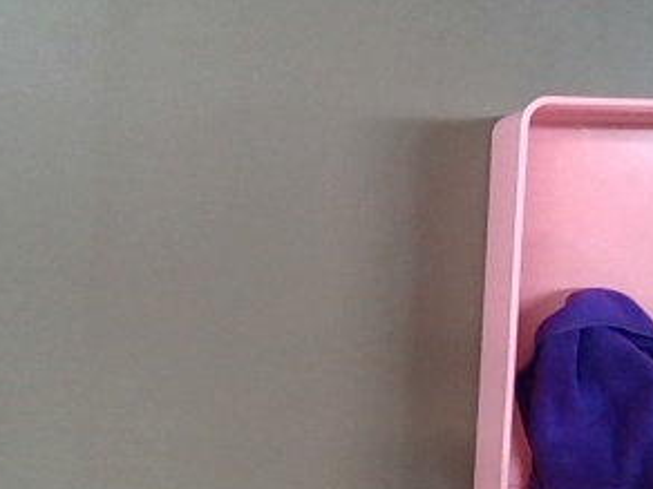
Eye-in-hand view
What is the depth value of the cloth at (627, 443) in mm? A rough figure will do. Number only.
574

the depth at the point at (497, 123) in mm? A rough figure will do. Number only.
577

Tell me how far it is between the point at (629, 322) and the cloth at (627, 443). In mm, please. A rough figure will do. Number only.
80

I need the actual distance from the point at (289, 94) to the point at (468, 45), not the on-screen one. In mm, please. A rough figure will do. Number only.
121

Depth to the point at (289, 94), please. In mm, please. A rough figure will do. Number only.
569

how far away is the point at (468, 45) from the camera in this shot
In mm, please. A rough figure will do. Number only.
573

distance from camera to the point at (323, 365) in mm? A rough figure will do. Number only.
594

